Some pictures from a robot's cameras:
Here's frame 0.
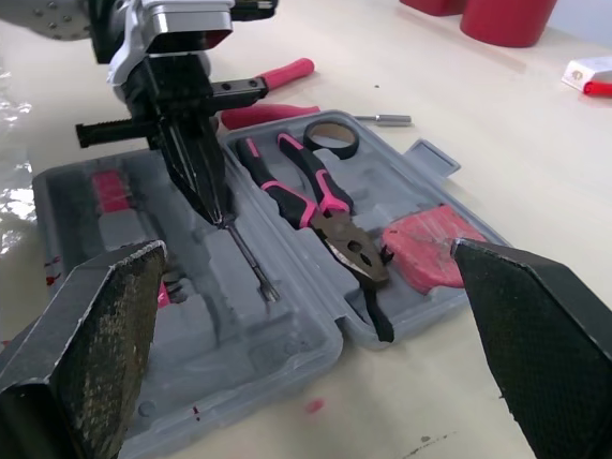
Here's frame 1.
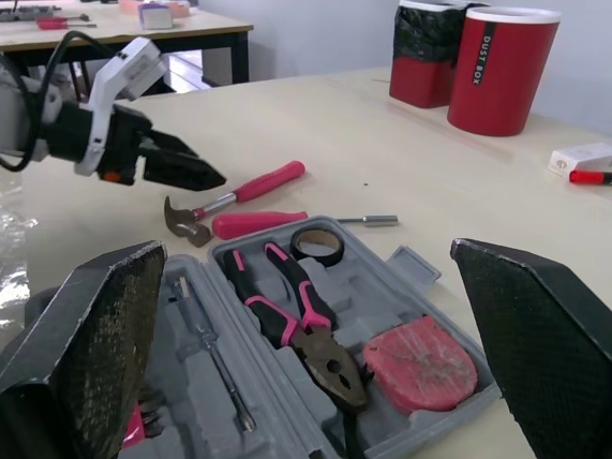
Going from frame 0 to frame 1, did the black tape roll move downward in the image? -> Yes.
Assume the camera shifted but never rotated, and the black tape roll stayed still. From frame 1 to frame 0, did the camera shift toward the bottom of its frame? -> Yes.
